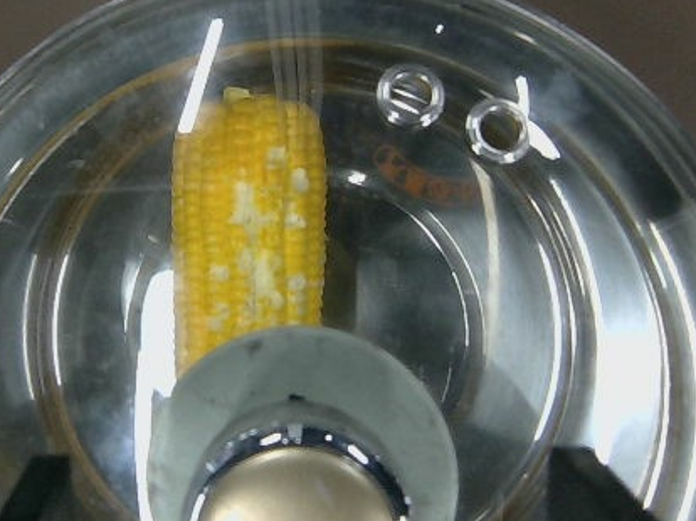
lateral correction for the lid located at x=372, y=152	right
required lateral move for the corn located at x=249, y=167	left
forward TCP travel left to the corn located at x=249, y=167	9 centimeters
the lid located at x=372, y=152 camera range	29 centimeters
